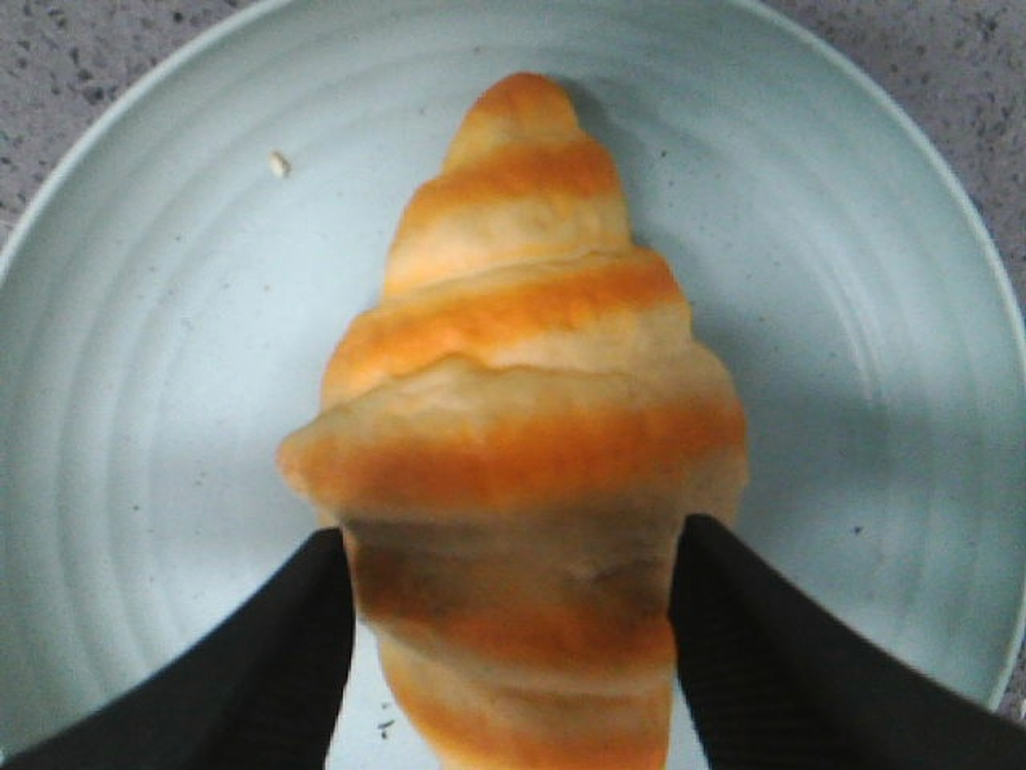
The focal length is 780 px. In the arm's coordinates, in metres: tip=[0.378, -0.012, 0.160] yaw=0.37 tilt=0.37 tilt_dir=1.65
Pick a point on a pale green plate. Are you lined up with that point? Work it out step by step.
Pale green plate: pixel (183, 287)
Going straight down, the gripper lands at: (519, 571)
Offset right in the image ≈ -0.060 m
Offset up in the image ≈ 0.049 m
Image right, in the arm's axes = (cos(yaw), sin(yaw)) = (cos(0.37), sin(0.37)) = (0.932, 0.362)
Image up, in the arm's axes = (-sin(yaw), cos(yaw)) = (-0.362, 0.932)
Move = offset right × image right + offset up × image up = -0.060 × (0.932, 0.362) + 0.049 × (-0.362, 0.932) = (-0.074, 0.024) m
Goal = tip + move = (0.378, -0.012) + (-0.074, 0.024) = (0.304, 0.012) m
Distance to move = √((-0.074)² + 0.024²) = 0.078 m
Lined up (within 0.02 m)? 0.078 ≥ 0.02, so no
